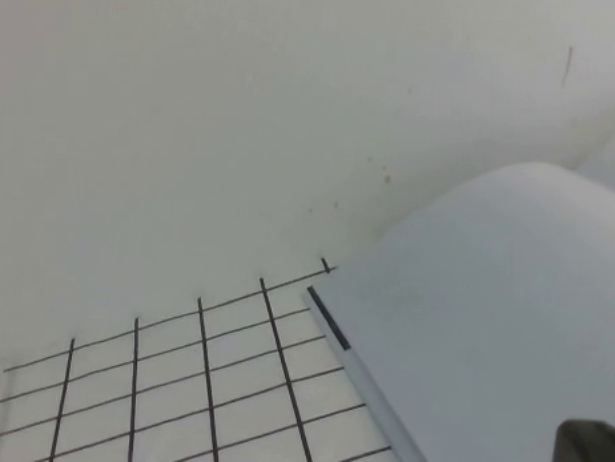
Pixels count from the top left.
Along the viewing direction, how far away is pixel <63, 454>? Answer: Roughly 0.499 m.
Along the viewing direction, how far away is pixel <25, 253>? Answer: Roughly 0.596 m.
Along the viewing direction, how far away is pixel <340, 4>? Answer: Roughly 0.569 m.
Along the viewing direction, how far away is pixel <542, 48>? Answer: Roughly 0.615 m.
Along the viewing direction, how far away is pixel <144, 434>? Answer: Roughly 0.496 m.
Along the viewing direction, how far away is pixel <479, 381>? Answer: Roughly 0.424 m.
